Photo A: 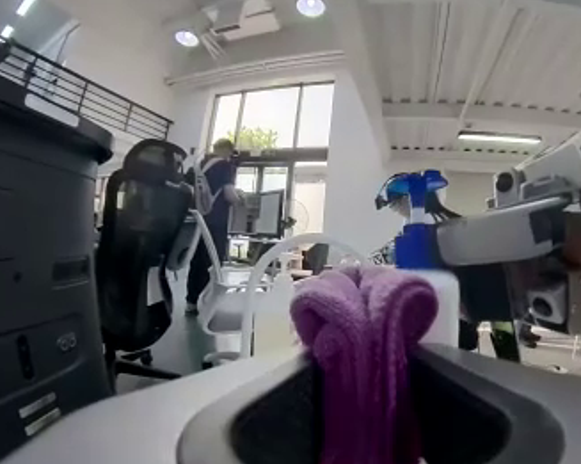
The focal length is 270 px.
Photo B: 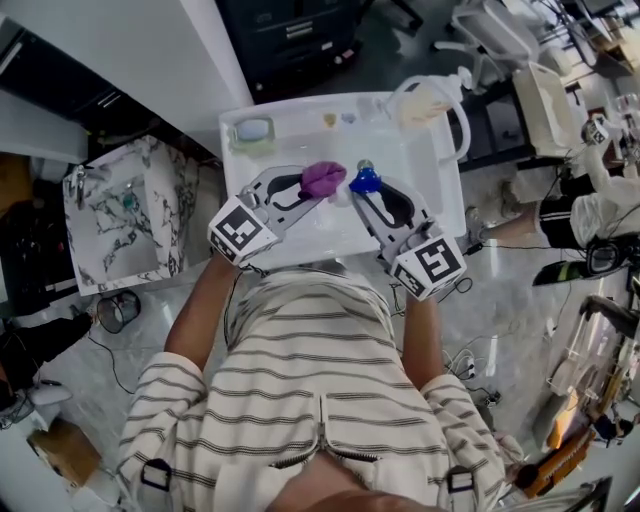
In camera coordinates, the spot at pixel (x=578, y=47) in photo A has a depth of 1.15 m.
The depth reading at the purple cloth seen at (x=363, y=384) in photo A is 0.08 m.
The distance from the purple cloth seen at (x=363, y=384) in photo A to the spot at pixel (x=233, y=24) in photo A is 5.64 m.
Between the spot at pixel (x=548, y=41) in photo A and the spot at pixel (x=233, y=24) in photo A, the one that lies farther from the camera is the spot at pixel (x=233, y=24) in photo A.
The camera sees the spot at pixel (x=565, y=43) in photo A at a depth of 1.19 m.
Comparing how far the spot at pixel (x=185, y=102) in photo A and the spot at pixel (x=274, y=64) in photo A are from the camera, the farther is the spot at pixel (x=185, y=102) in photo A.
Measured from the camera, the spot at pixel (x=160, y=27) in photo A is 4.95 m away.
